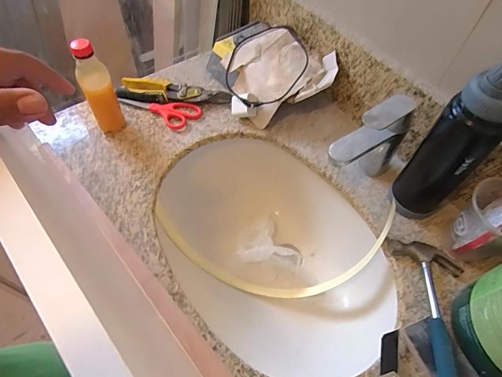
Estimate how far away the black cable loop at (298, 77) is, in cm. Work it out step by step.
Opposite edges: (226, 66), (307, 66)
Physical size ≈ 15.8 cm
Apparent size = 307 - 226 = 81 px
Focal length ≈ 340 px
Distance from the camera = focal length · physical size / apparent size = 340 · 15.8 / 81 = 66.3 cm
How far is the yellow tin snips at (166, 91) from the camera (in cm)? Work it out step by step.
Opposite edges: (115, 91), (231, 94)
Physical size ≈ 23.8 cm
Apparent size = √((231 - 115)² + (94 - 91)²) = 116 px
Distance from the camera = focal length · physical size / apparent size = 340 · 23.8 / 116 = 69.8 cm
